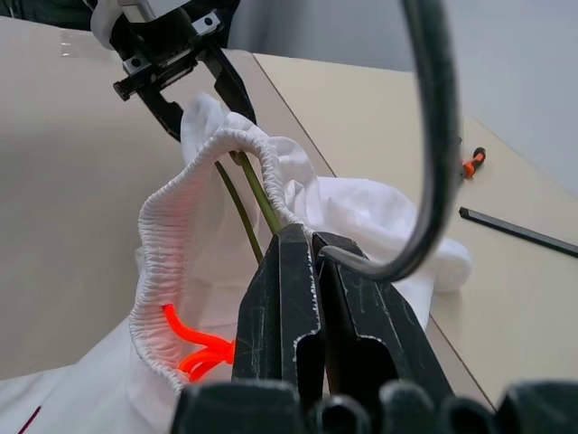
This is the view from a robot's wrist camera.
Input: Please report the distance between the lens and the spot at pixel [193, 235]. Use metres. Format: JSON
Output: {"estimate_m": 0.138}
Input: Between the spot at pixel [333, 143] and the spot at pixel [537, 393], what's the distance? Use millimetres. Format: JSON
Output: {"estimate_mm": 455}
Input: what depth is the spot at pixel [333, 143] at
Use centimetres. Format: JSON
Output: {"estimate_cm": 48.4}
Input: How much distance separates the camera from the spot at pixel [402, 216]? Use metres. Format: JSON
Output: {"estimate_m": 0.314}
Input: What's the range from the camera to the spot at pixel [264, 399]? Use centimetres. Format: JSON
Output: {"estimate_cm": 4.7}
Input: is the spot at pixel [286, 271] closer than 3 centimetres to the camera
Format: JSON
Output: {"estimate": false}
